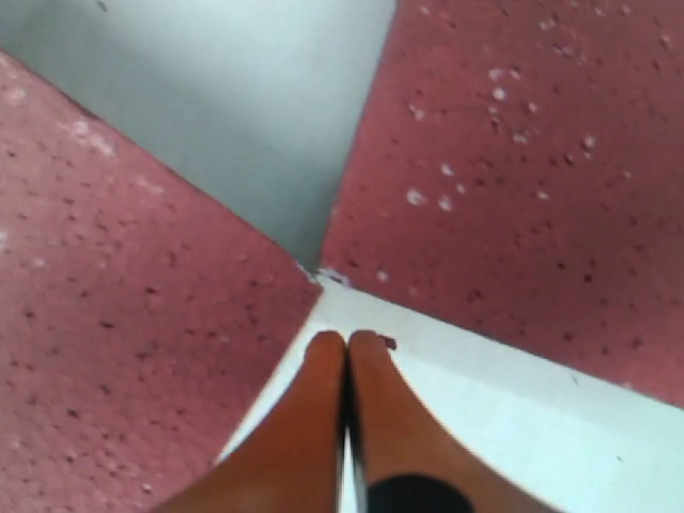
Query: Report the point-to-point distance between point <343, 385> and point <391, 459>. Use centimeters. Tell me briefly.
Result: Just about 2.6 cm.
Query: i need the depth for point <111, 72>
Use centimeters. Tell me briefly.
Result: The depth is 16.4 cm.
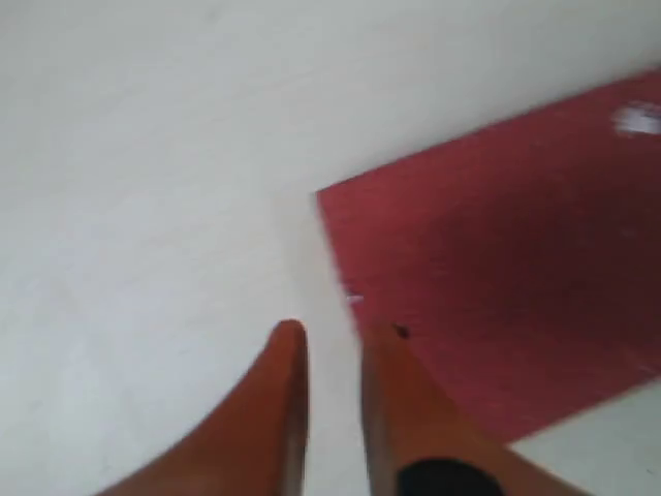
Query: Report the point-to-point distance between point <220, 361> and point <647, 190>. Use centimeters. Tell me briefly.
Result: Just about 19.1 cm.
Query: i need the depth for point <590, 17>
Use centimeters. Tell me briefly.
Result: The depth is 23.6 cm.
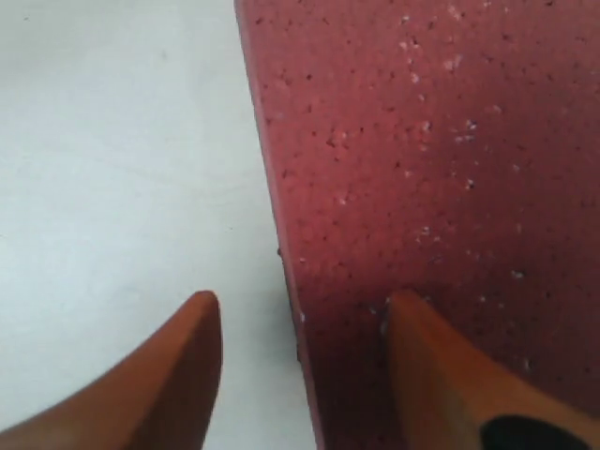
Query: Report the point-to-point distance between point <57, 267> and point <293, 135>. Use centimeters. Tell me briefly.
Result: Just about 9.6 cm.
Query: i need the depth for point <72, 123>
Use centimeters. Tell me briefly.
Result: The depth is 15.7 cm.
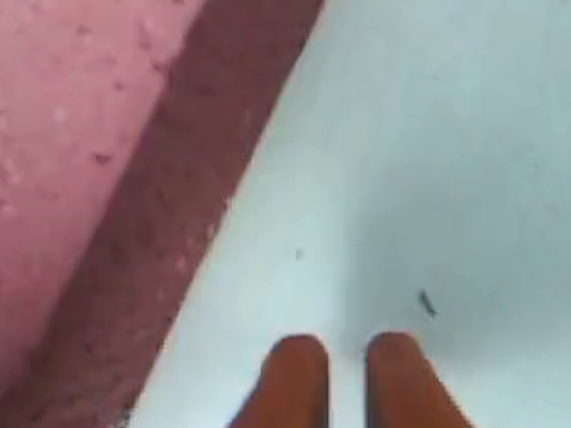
Query: Report the point-to-point distance between point <455, 375> and point <316, 277>. Use centimeters. Tell me briefly.
Result: Just about 2.6 cm.
Query: i need the depth for point <125, 91>
Use centimeters. Tell me briefly.
Result: The depth is 10.0 cm.
